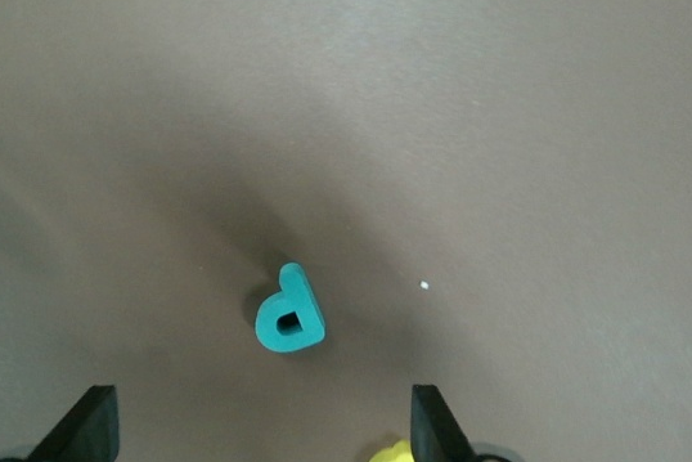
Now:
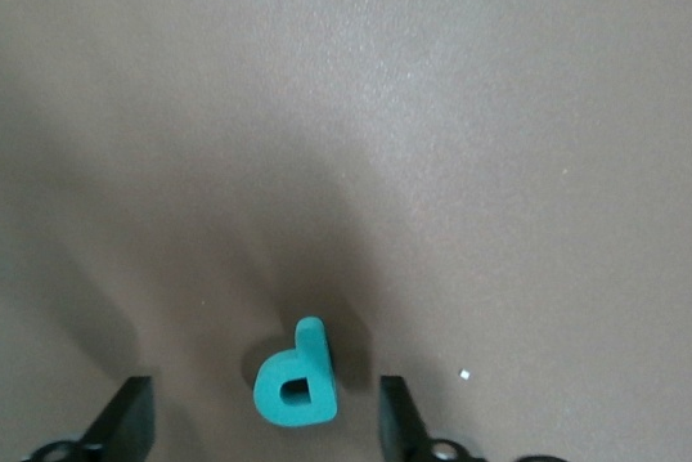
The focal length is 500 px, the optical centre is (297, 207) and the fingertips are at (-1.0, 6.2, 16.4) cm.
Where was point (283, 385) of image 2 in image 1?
[277, 320]
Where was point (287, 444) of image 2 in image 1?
[291, 365]
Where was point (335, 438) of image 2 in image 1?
[329, 354]
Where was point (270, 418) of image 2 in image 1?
[272, 348]
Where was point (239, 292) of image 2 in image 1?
[229, 253]
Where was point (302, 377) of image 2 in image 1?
[292, 312]
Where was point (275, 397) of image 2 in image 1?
[273, 330]
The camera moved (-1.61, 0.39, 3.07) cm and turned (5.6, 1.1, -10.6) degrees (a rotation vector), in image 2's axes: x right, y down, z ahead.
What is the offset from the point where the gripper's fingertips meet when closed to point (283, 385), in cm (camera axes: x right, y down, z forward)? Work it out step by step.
In image 1: (277, 320)
Lens distortion: small
Without the rotation = (277, 320) rotated by (-5.6, -1.1, 10.6) degrees = (241, 366)
Disparity in x = 241 - 283 = -42 px
Pixels from centre = 241 - 297 = -56 px
Depth = (focal length · move right - pixels from centre · move ahead) / disparity = (500 · (-1.61) - (-56) · 3.07) / (-42) = (-805 - (-171.92)) / (-42) = -633.08 / (-42) = 15.1 cm
Right of the camera = (x - centre x) · depth / focal length = (283 - 297) · 15.1 / 500 = -0.4 cm
Down from the camera = (y - centre y) · depth / focal length = (385 - 207) · 15.1 / 500 = 5.4 cm
From the fingertips = (right, down, depth) - fingertips = (-0.4, 5.4, 15.1) - (-1.0, 6.2, 16.4) = (0.6, -0.8, -1.3) cm
Would closing now pinch that exact spot? yes
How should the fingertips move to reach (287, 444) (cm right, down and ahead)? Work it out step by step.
In image 1: (291, 365)
Lens distortion: small
Without the rotation = (291, 365) rotated by (-5.6, -1.1, 10.6) degrees = (246, 416)
Disparity in x = 246 - 287 = -41 px
Pixels from centre = 246 - 297 = -51 px
Depth = (focal length · move right - pixels from centre · move ahead) / disparity = (500 · (-1.61) - (-51) · 3.07) / (-41) = (-805 - (-156.57)) / (-41) = -648.43 / (-41) = 15.8 cm
Right of the camera = (x - centre x) · depth / focal length = (287 - 297) · 15.8 / 500 = -0.3 cm
Down from the camera = (y - centre y) · depth / focal length = (444 - 207) · 15.8 / 500 = 7.5 cm
From the fingertips = (right, down, depth) - fingertips = (-0.3, 7.5, 15.8) - (-1.0, 6.2, 16.4) = (0.7, 1.3, -0.6) cm
Would closing now pinch that exact spot? maybe
